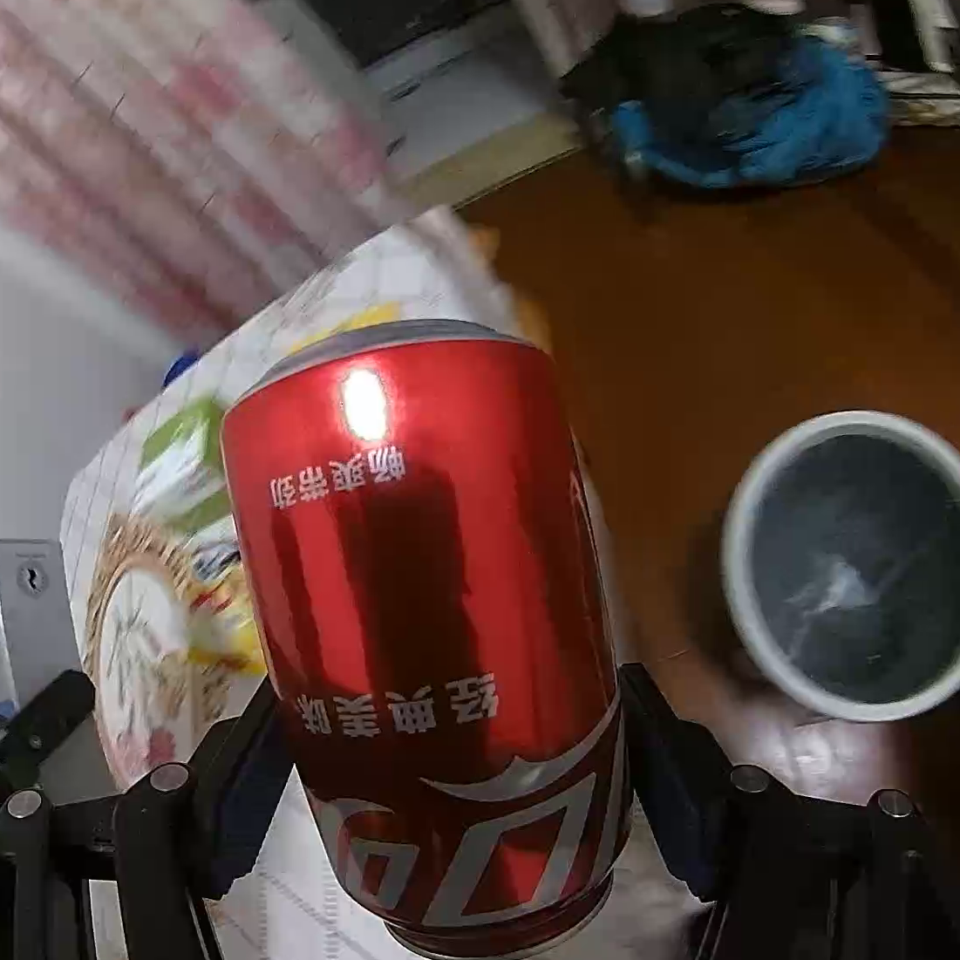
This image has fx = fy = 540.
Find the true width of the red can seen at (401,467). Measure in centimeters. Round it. roughly 6 cm
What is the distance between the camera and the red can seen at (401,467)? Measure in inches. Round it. roughly 3 in
